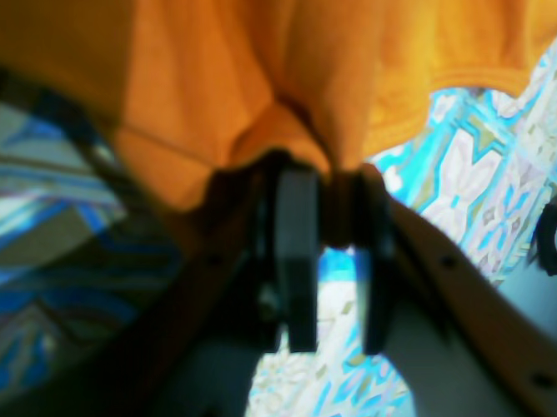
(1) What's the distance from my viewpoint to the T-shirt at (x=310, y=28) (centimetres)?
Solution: approx. 10.0cm
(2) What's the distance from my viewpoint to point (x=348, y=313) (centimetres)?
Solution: approx. 20.0cm
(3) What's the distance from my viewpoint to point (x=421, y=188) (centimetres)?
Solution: approx. 19.9cm
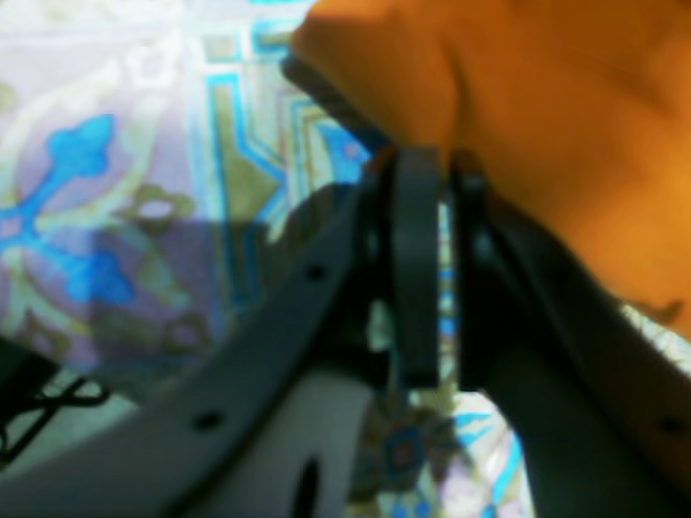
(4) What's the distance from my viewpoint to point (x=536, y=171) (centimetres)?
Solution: approx. 14.3cm
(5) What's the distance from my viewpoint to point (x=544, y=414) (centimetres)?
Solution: approx. 7.5cm
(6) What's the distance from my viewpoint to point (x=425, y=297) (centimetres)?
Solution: approx. 9.6cm
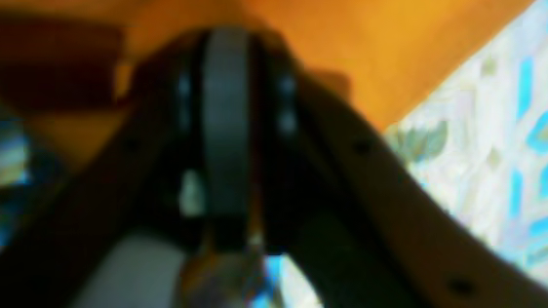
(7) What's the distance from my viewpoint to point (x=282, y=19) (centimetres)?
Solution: approx. 12.4cm
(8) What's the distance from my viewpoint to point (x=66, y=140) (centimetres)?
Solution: approx. 11.7cm
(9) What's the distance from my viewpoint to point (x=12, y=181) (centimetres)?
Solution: approx. 12.7cm
